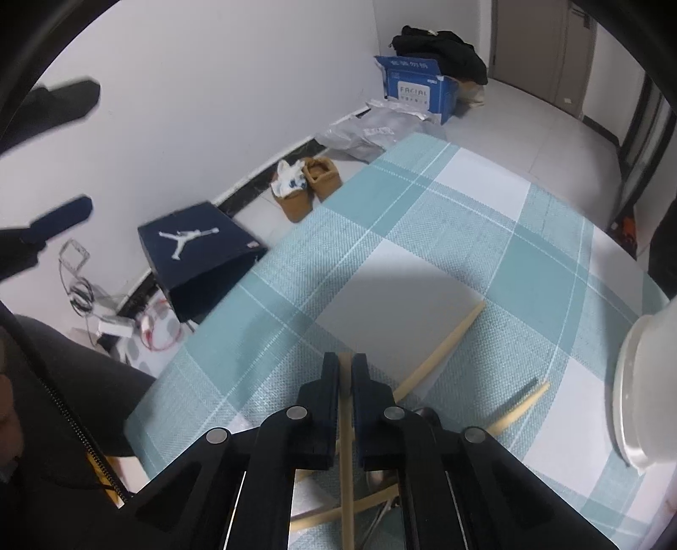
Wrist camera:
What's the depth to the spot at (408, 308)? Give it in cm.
14.2
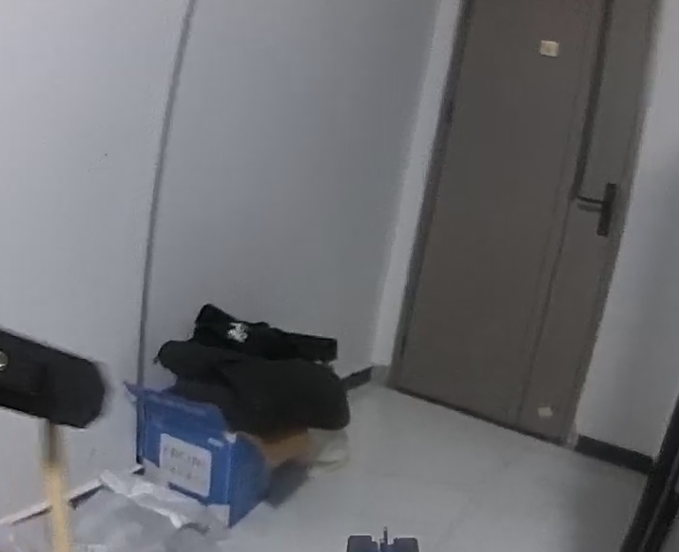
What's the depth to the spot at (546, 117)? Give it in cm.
225.9
